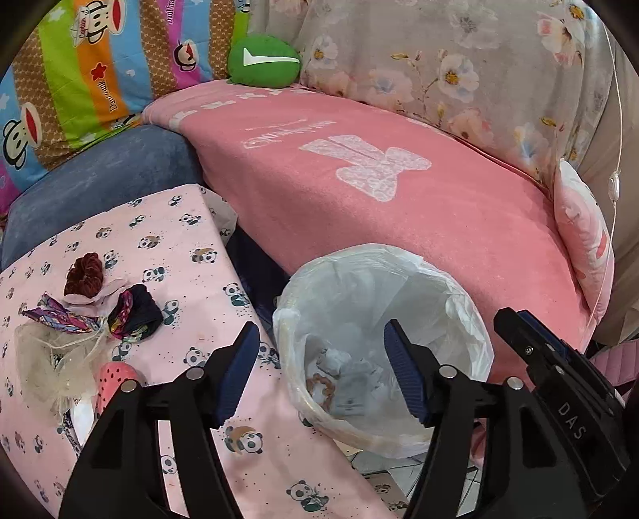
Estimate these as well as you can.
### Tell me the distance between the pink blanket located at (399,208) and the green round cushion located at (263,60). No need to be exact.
Around 1.03 metres, point to point.

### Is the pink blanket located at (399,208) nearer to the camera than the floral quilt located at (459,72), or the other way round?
The closer one is the pink blanket.

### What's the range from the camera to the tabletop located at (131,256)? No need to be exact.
It's about 0.28 metres away.

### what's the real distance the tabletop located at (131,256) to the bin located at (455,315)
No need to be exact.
Approximately 0.45 metres.

